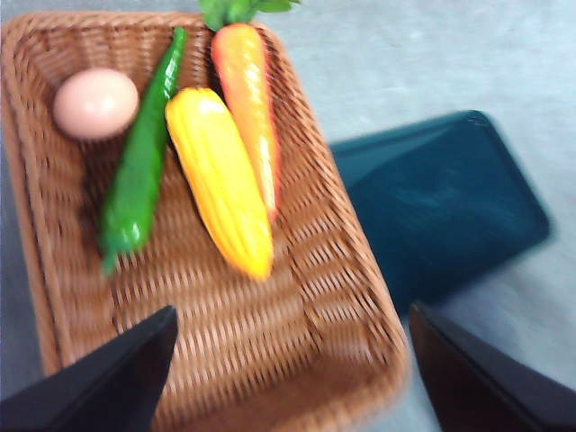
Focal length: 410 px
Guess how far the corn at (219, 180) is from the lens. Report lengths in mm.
274 millimetres
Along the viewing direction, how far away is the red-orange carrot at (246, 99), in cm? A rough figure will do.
30 centimetres
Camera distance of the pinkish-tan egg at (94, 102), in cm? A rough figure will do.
28 centimetres
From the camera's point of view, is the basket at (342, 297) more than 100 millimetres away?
Yes
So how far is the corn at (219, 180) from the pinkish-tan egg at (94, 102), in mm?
99 millimetres
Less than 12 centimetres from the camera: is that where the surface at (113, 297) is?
No
